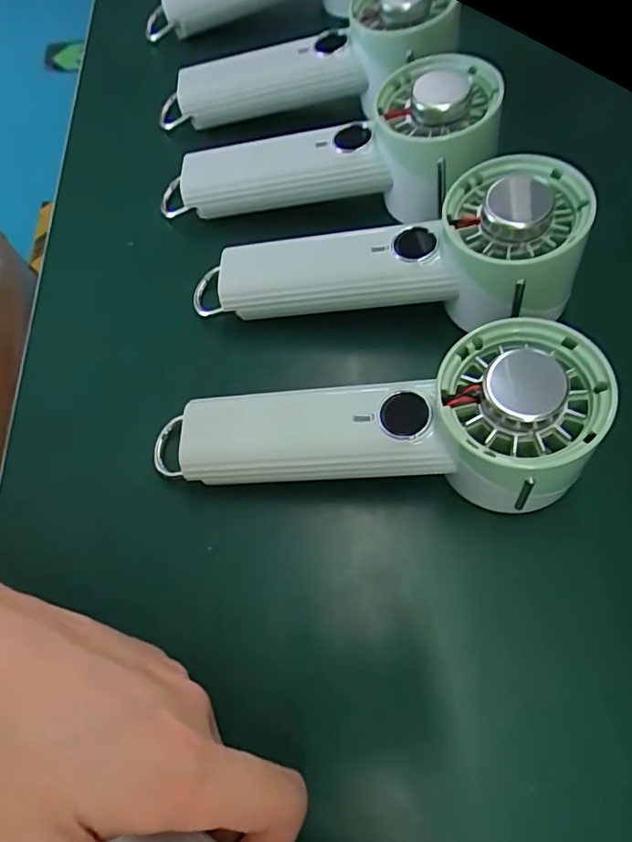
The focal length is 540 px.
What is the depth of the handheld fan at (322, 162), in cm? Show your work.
Opposite edges: (163, 216), (502, 76)
Actual span ≈ 20.7 cm
Span in pixels = √((502 - 163)² + (216 - 76)²) = 367 px
Distance from the camera = focal length · actual span / span in pixels = 540 · 20.7 / 367 = 30.5 cm
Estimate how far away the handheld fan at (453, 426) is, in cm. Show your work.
Opposite edges: (168, 423), (614, 420)
Actual span ≈ 19.9 cm
Span in pixels = √((614 - 168)² + (423 - 420)²) = 446 px
Distance from the camera = focal length · actual span / span in pixels = 540 · 19.9 / 446 = 24.1 cm
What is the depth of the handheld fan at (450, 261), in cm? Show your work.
Opposite edges: (197, 284), (589, 235)
Actual span ≈ 19.5 cm
Span in pixels = √((589 - 197)² + (284 - 235)²) = 395 px
Distance from the camera = focal length · actual span / span in pixels = 540 · 19.5 / 395 = 26.7 cm
